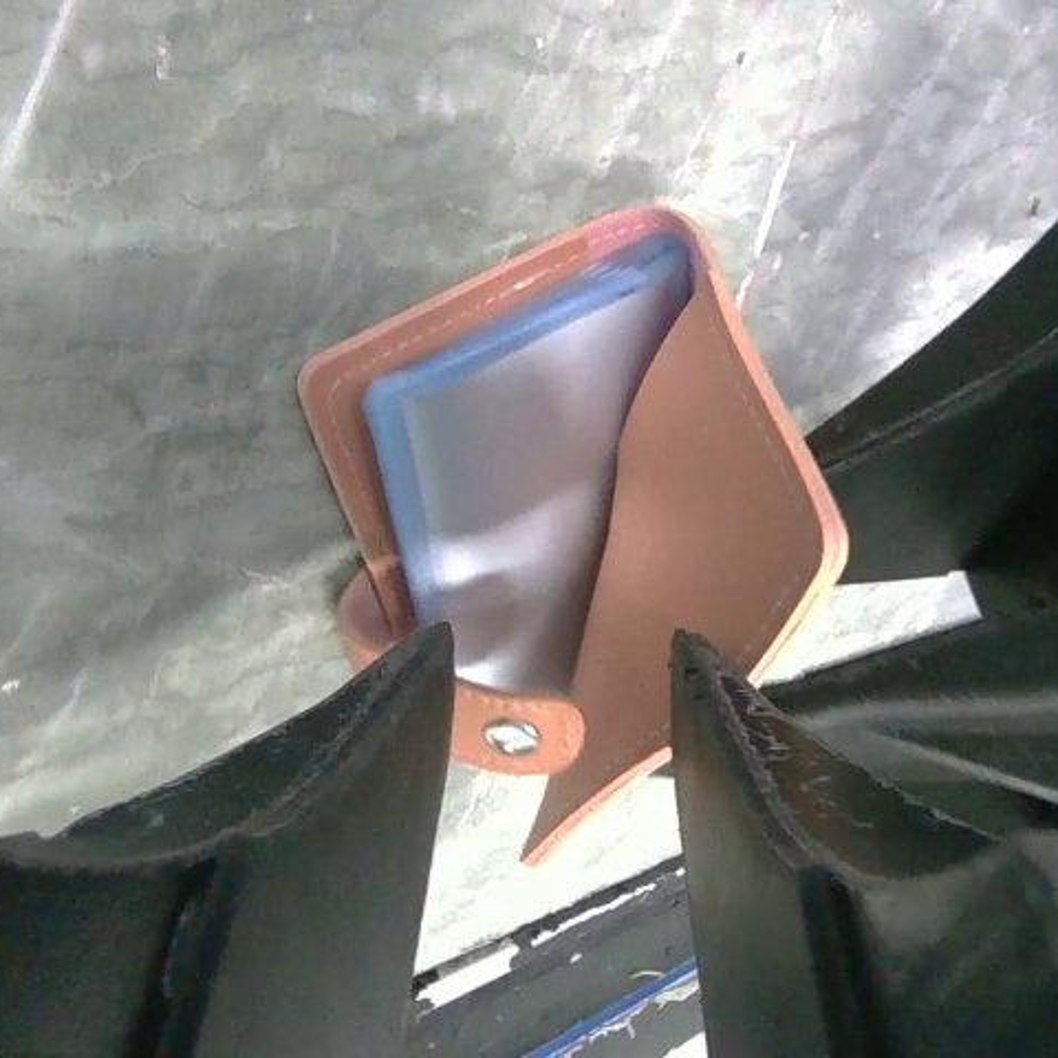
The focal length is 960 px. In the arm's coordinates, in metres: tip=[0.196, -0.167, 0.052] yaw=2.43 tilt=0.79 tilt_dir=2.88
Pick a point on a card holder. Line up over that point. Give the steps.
Card holder: pixel (728, 538)
Spot straight below the gripper: (435, 552)
Gap right in the picture ~ 0.029 m
Gap up in the picture ~ 0.011 m
Picture right, in the arm's axes = (cos(yaw), sin(yaw)) = (cos(2.43), sin(2.43)) = (-0.757, 0.653)
Picture up, in the arm's axes = (-sin(yaw), cos(yaw)) = (-0.653, -0.757)
Move = gap right * picture right + gap up * picture up = 0.029 * (-0.757, 0.653) + 0.011 * (-0.653, -0.757) = (-0.029, 0.011) m
Target = tip + move = (0.196, -0.167) + (-0.029, 0.011) = (0.167, -0.156) m
Length of the move = sqrt((-0.029)**2 + 0.011**2) = 0.031 m
Lined up before moving (within 0.02 m)? 0.031 >= 0.02, so no
